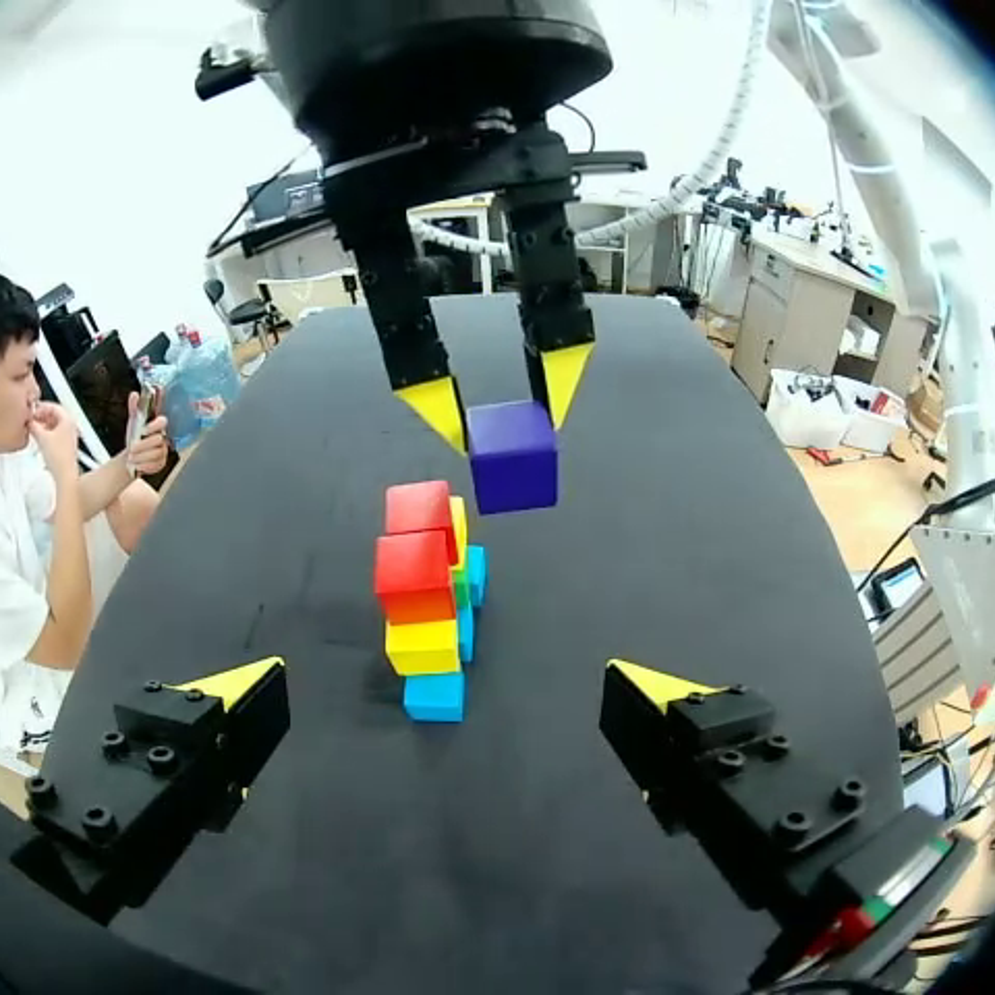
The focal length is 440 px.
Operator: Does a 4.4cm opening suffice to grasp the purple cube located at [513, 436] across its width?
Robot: yep
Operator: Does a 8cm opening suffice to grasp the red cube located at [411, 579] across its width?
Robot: yep
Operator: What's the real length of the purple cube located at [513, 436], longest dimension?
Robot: approx. 4.1cm
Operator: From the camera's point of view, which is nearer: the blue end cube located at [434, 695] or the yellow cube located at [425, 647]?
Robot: the yellow cube
